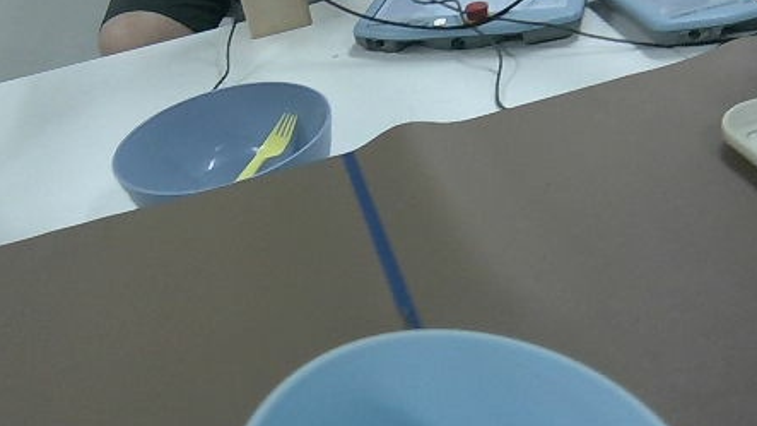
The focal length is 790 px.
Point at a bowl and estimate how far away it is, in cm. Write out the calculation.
Location: (192, 149)
Opposite edges: (113, 166), (328, 108)
Size in the image = √((328 − 113)² + (166 − 108)²) = 223 px
True size ≈ 19.4 cm
Distance = focal length × true size ÷ size in the image = 790 × 19.4 ÷ 223 = 68.7 cm
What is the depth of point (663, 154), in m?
0.54
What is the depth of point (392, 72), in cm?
97.3
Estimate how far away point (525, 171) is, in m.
0.55
